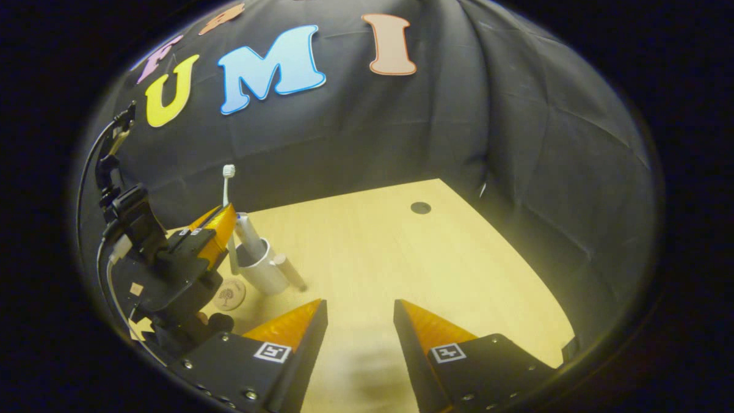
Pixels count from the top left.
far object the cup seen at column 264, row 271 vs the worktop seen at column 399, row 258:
the worktop
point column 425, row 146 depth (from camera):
558 millimeters
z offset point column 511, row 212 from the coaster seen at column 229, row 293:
200 millimeters
